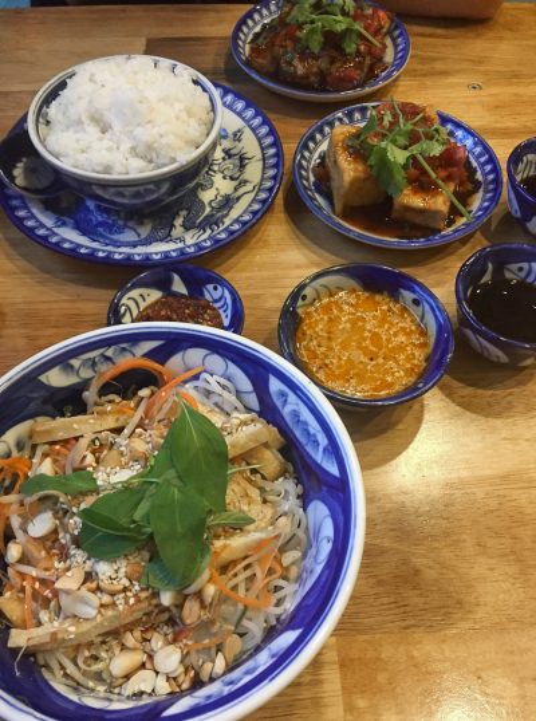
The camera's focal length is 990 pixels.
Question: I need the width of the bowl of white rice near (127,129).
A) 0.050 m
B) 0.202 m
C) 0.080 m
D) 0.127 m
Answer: D

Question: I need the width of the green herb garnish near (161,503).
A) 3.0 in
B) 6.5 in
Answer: A

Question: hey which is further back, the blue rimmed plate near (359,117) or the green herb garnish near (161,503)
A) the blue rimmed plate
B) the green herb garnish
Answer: A

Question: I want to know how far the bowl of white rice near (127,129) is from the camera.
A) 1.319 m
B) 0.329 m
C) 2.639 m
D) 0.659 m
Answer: D

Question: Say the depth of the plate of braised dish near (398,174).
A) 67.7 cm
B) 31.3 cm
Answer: A

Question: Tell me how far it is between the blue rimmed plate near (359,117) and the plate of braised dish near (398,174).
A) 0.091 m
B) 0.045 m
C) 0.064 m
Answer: A

